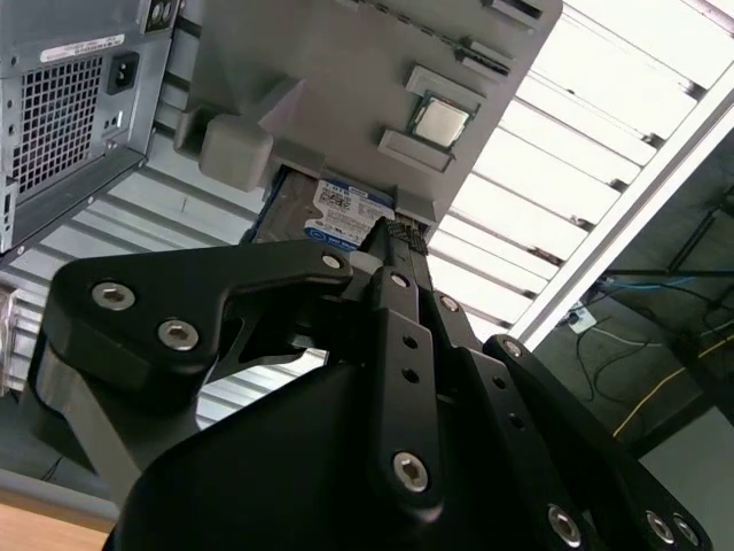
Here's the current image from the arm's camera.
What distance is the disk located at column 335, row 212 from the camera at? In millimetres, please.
299

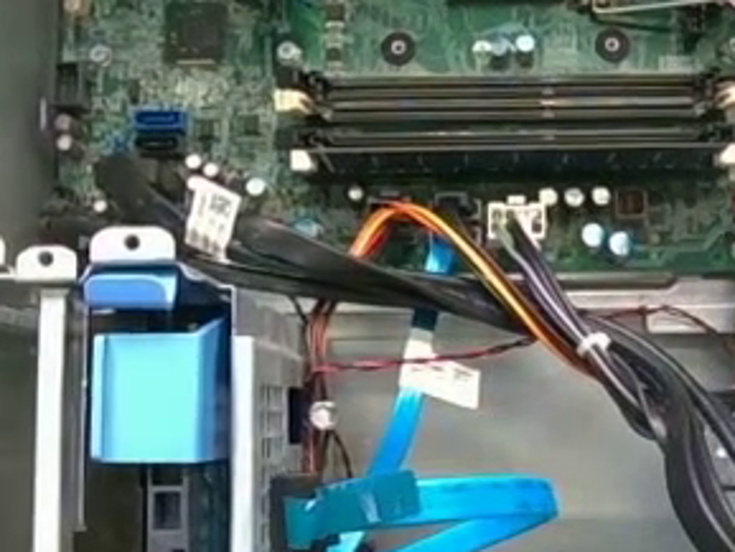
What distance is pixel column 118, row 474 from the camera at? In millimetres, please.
212

